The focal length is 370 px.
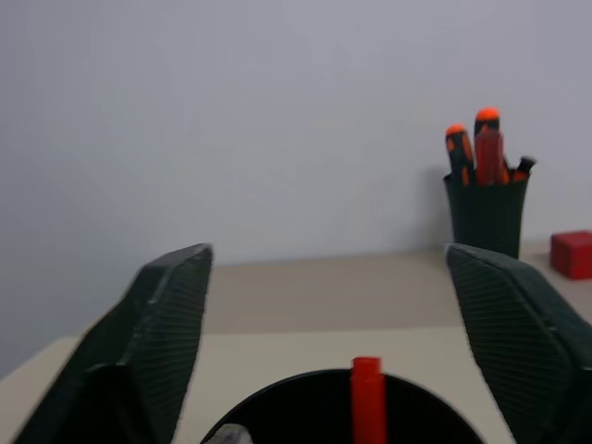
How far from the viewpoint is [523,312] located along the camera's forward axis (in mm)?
66

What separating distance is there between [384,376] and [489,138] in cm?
30.2

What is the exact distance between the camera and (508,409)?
7.3 cm

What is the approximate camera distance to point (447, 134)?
43.0 centimetres

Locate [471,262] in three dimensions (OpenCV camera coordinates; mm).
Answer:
(41, 9, 86)

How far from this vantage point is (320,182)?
51.9 cm

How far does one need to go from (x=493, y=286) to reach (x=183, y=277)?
0.065m

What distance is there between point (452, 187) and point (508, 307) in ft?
1.186

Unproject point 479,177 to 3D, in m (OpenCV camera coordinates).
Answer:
(0.193, -0.049, 0.384)

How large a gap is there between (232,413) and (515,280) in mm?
109

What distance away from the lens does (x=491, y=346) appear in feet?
0.254

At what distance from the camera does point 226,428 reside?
0.129 m

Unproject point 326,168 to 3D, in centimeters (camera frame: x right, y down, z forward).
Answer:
(4.1, -7.7, 51.2)

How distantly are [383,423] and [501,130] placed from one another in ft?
1.435

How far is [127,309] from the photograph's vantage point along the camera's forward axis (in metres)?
0.065

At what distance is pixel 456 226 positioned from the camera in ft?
1.360

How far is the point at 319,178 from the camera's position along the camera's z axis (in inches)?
20.34
